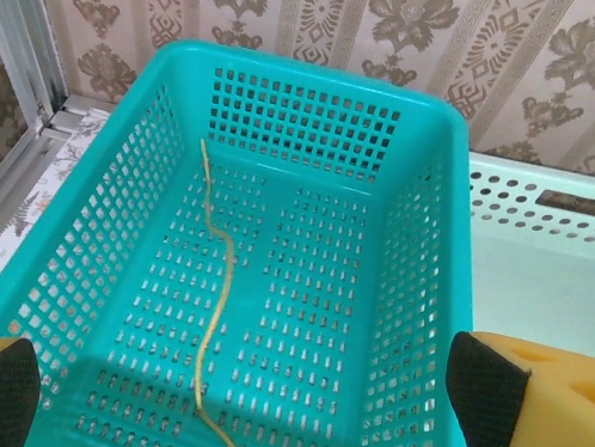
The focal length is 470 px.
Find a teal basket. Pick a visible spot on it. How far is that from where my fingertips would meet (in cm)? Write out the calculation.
Where the fingertips would meet: pixel (242, 356), depth: about 9.4 cm
Teal basket: pixel (311, 71), depth: about 39.6 cm
Ahead = object depth - fingertip depth = 39.6 - 9.4 = 30.2 cm
Right of the fingertips: about 6.4 cm
Down from the fingertips: about -13.2 cm
Total distance = sqrt(ahead^2 + right^2 + down^2) = sqrt(30.2^2 + 6.4^2 + (-13.2)^2) = 33.6 cm
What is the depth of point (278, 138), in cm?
43.9
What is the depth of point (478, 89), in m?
0.40
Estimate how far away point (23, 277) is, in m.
0.26
